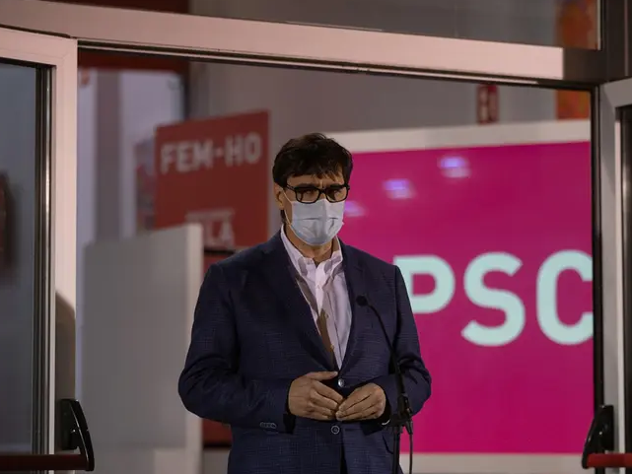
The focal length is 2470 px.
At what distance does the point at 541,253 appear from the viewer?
365 inches

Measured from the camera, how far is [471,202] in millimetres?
9409

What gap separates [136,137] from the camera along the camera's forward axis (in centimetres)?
1701

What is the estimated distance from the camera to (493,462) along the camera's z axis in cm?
911

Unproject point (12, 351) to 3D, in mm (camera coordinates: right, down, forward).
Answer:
(-799, 301, 6520)

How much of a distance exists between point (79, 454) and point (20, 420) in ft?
0.73

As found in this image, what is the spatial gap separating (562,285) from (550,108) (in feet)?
11.6

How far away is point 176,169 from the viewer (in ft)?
43.7

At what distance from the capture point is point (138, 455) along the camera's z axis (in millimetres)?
8810

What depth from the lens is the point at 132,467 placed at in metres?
8.88

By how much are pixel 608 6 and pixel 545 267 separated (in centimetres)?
159

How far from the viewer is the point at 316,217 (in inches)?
205

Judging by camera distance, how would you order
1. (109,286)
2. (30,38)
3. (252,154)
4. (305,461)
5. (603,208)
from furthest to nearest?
(252,154)
(109,286)
(603,208)
(30,38)
(305,461)

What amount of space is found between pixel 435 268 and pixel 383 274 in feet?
13.1

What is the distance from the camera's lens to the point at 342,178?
526cm

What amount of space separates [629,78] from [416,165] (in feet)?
6.76

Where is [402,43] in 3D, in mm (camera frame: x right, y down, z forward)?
(260, -578, 7405)

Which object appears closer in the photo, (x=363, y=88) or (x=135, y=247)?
(x=135, y=247)

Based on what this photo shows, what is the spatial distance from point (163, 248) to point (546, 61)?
190 centimetres

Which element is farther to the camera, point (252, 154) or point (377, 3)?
point (252, 154)

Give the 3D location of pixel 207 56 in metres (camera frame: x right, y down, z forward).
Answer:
(-0.31, -0.51, 7.05)

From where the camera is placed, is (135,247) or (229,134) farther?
(229,134)

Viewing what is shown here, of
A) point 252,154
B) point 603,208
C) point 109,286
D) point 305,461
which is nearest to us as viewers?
point 305,461
